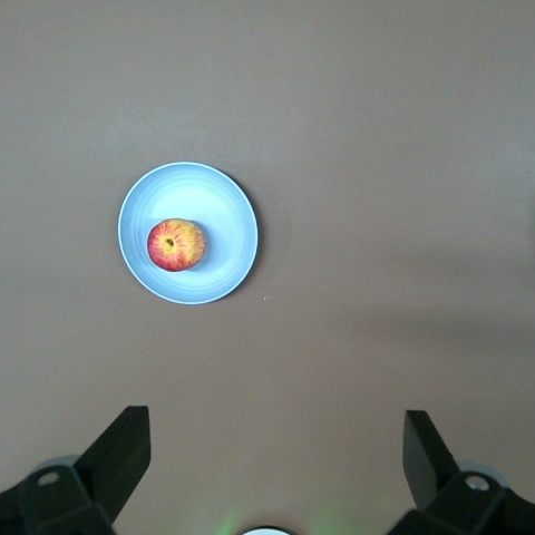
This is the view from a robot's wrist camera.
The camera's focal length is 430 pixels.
the apple at (175, 240) left-right offset from the gripper axis: 16 cm to the left.
the apple at (175, 240) forward distance from tips along the tool axis: 41 cm.
Up or down in image to aim the jaws at the apple at (175, 240): Up.
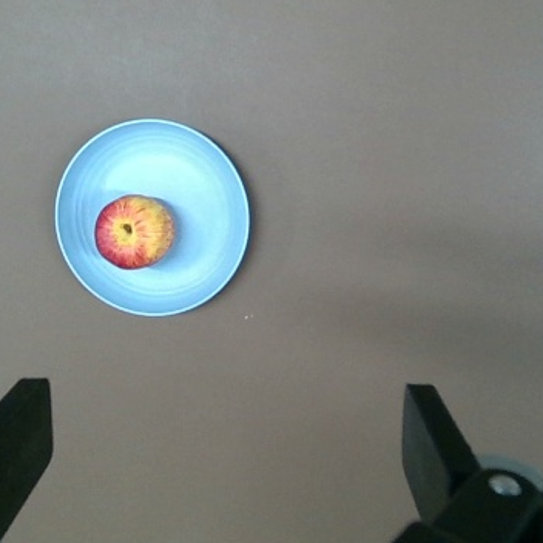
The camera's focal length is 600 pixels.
the apple left-right offset from the gripper axis: 11 cm to the left.
the apple forward distance from tips along the tool axis: 40 cm.
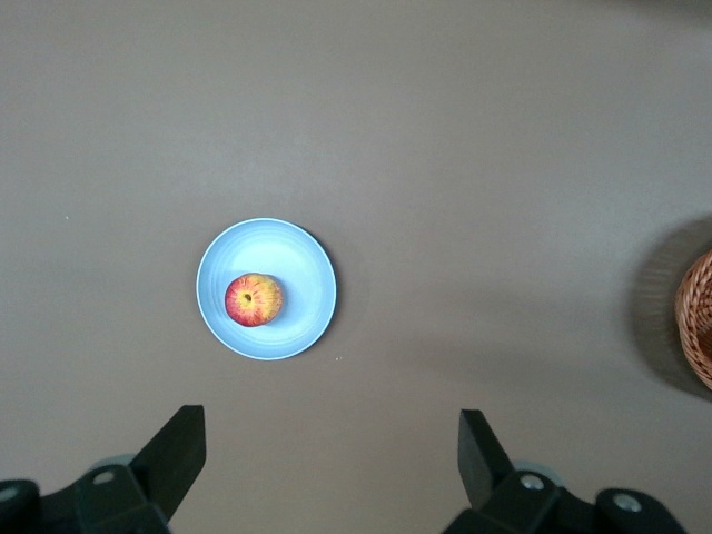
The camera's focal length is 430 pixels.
the apple left-right offset from the gripper axis: 13 cm to the left.
the apple forward distance from tips along the tool axis: 40 cm.
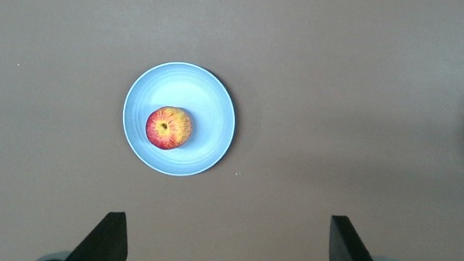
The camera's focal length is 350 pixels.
the apple left-right offset from the gripper axis: 12 cm to the left.
the apple forward distance from tips along the tool axis: 40 cm.
